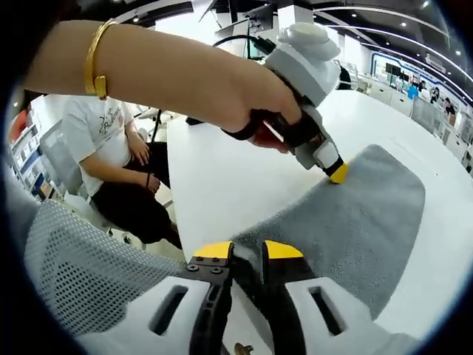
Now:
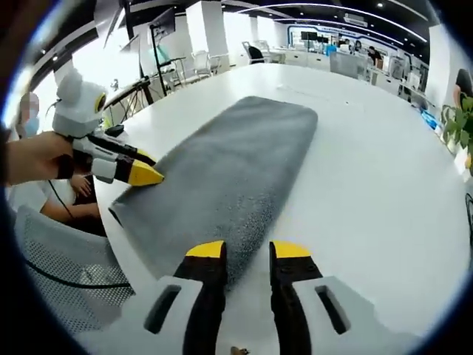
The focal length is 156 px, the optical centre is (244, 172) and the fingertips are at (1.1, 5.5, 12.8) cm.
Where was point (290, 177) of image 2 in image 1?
[403, 259]
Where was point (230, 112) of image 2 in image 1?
[363, 160]
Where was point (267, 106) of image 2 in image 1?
[391, 164]
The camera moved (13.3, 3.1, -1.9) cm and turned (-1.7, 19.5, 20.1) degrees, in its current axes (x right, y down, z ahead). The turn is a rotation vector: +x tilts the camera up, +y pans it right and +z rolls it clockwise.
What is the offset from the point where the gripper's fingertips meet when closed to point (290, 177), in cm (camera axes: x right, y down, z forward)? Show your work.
In image 1: (403, 259)
Lens distortion: too large to triangulate
Depth by eye ≈ 17.6 cm
Right of the camera = (x − centre x) × depth ÷ focal length = (290 − 244) × 17.6 ÷ 156 = 5.2 cm
Down from the camera = (y − centre y) × depth ÷ focal length = (177 − 172) × 17.6 ÷ 156 = 0.6 cm
Offset = (right, down, depth) − fingertips = (5.2, 0.6, 17.6) − (1.1, 5.5, 12.8) = (4.1, -4.9, 4.8) cm
Is that point where the fingertips would close? no
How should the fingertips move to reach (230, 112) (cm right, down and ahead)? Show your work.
In image 1: (363, 160)
Lens distortion: too large to triangulate
Depth by eye ≈ 28.4 cm
Right of the camera ≈ -2.5 cm
Down from the camera ≈ -11.4 cm
Offset = (right, down, depth) − fingertips = (-2.5, -11.4, 28.4) − (1.1, 5.5, 12.8) = (-3.6, -16.9, 15.6) cm
Is that point where the fingertips would close? no
